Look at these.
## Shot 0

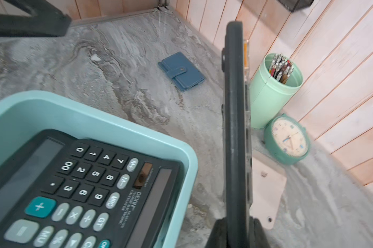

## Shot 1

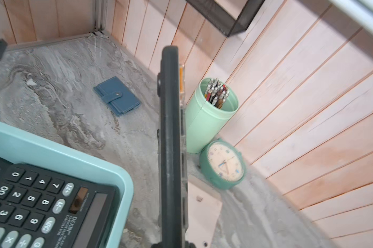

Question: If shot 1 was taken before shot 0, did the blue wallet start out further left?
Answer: yes

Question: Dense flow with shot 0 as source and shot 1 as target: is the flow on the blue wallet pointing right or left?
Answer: left

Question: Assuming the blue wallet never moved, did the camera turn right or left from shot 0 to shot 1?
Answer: right

